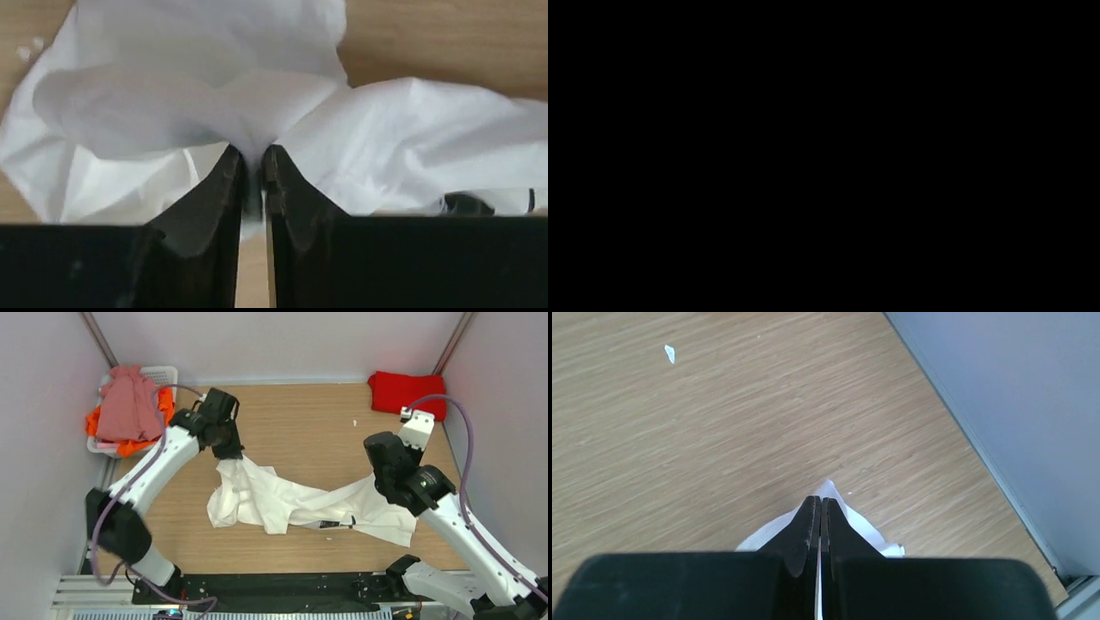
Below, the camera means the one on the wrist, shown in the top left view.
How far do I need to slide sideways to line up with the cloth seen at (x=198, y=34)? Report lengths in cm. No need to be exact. 4 centimetres to the left
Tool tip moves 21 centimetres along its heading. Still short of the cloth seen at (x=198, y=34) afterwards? No
